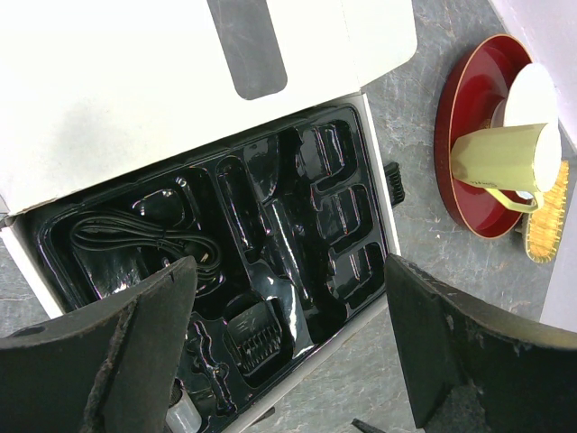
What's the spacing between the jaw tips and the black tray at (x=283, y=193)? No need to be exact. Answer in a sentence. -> Distance is 168 millimetres.
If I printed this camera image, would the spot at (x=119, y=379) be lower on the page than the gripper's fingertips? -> Yes.
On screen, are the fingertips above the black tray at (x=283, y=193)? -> No.
